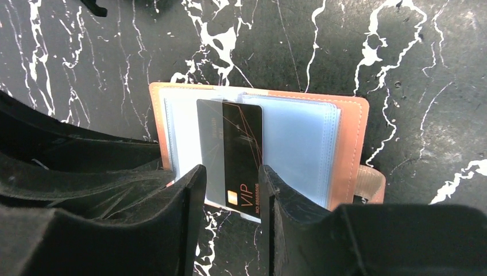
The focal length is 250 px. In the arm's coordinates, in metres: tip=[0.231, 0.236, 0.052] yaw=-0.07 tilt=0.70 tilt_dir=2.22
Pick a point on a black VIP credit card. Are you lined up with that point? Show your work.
Black VIP credit card: at (235, 149)
Going straight down, the gripper lands at: (251, 153)
Offset right in the image ≈ -0.013 m
Offset up in the image ≈ 0.000 m
Image right, in the arm's axes = (cos(yaw), sin(yaw)) = (cos(-0.07), sin(-0.07)) = (0.998, -0.070)
Image up, in the arm's axes = (-sin(yaw), cos(yaw)) = (0.070, 0.998)
Move = offset right · image right + offset up · image up = -0.013 · (0.998, -0.070) + 0.000 · (0.070, 0.998) = (-0.013, 0.001) m
Target = tip + move = (0.231, 0.236) + (-0.013, 0.001) = (0.218, 0.237) m
Length of the move = √((-0.013)² + 0.001²) = 0.013 m
Lined up (within 0.02 m)? 0.013 < 0.02, so yes
